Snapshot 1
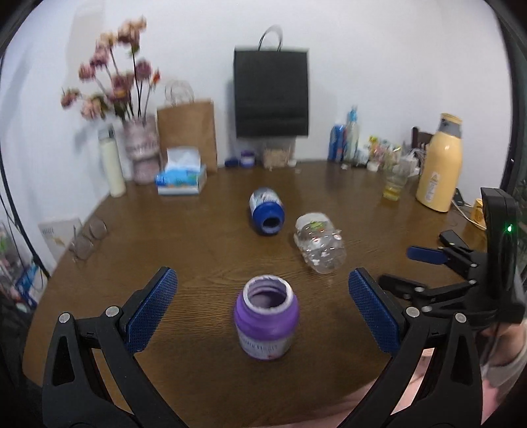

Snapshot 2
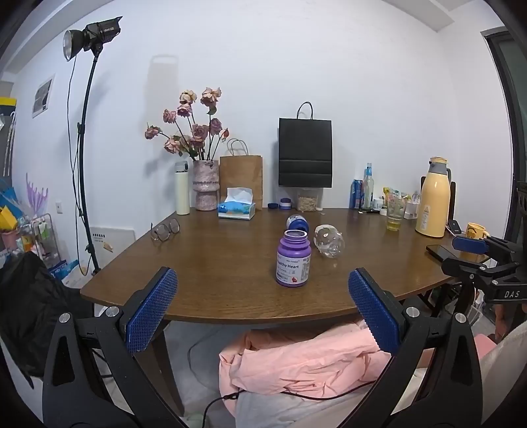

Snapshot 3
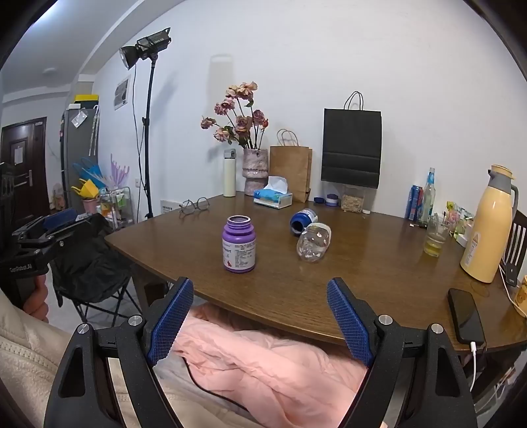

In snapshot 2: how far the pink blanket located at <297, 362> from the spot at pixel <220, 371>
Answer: 8.1 inches
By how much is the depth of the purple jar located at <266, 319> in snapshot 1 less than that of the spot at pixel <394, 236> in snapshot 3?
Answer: 16.7 inches
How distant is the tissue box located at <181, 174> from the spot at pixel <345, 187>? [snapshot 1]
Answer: 19.5 inches
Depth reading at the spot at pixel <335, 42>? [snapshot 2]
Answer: 33.8 inches
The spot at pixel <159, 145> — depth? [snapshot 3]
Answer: 53.6 inches
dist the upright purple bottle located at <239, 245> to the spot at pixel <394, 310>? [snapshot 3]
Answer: 11.7 inches
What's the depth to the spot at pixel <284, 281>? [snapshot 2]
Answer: 14.2 inches
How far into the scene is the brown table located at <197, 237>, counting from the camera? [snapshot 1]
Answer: 15.1 inches
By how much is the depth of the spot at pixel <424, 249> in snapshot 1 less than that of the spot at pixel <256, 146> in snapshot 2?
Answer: 31.4 inches
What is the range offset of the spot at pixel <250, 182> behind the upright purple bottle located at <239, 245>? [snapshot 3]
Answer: 25.4 inches
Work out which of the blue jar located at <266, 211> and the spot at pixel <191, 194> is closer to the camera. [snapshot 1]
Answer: The blue jar located at <266, 211>
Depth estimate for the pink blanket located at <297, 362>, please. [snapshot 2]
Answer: 10.1 inches
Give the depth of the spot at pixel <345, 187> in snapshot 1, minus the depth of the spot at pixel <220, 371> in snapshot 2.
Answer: 10.5 inches
